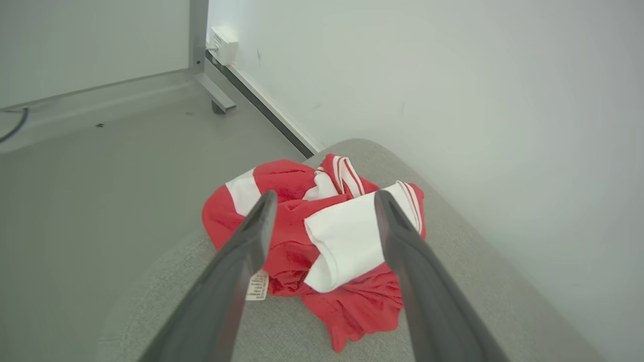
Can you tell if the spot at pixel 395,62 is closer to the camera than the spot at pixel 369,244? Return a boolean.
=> False
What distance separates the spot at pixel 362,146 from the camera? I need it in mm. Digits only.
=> 546
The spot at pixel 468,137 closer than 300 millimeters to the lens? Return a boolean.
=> False
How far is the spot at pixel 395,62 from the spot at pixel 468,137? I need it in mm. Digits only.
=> 233
